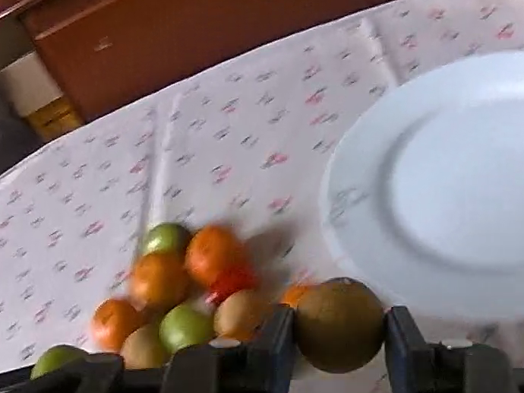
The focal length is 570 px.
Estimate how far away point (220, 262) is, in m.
0.305
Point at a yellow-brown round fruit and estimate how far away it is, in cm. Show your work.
Position in the image: (338, 318)
Edges: (339, 279), (339, 372)
Size in pixels = 372 - 279 = 93 px
True size ≈ 2.4 cm
Depth = focal length × true size / size in pixels = 570 × 2.4 / 93 = 14.7 cm
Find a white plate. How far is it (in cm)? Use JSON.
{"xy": [503, 187], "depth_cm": 29.7}
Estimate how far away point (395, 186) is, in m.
0.324
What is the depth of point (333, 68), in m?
0.443
